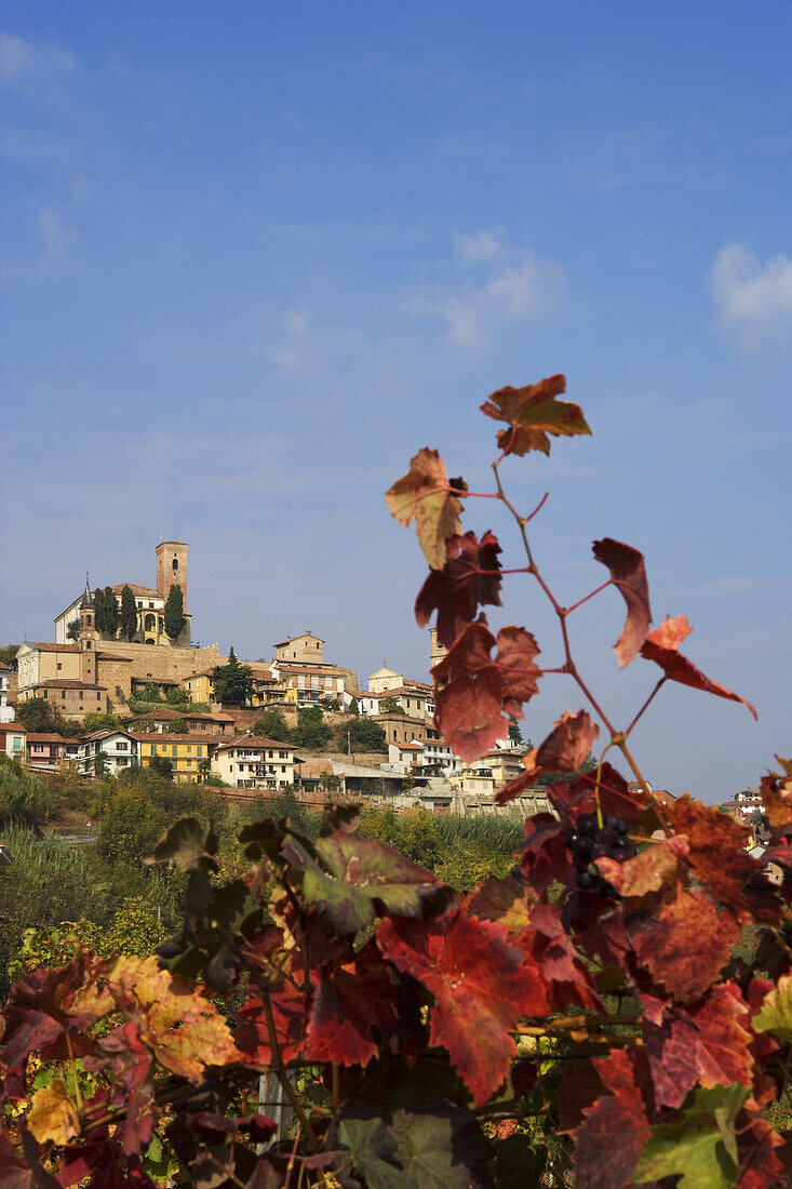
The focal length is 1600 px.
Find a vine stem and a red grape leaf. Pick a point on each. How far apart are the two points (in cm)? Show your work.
Vine stem: pixel (564, 633), depth: about 147.2 cm
Red grape leaf: pixel (468, 989), depth: about 147.4 cm
Difference across the image: about 34.0 cm
Depth difference = 147.4 - 147.2 = 0.2 cm
Distance = sqrt(difference across the image^2 + depth difference^2) = sqrt(34.0^2 + 0.2^2) = 34.0 cm
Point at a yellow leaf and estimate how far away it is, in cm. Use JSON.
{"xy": [172, 1018], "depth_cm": 148.4}
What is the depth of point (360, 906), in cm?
146.9
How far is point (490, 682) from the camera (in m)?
1.482
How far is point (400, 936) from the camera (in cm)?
147.5
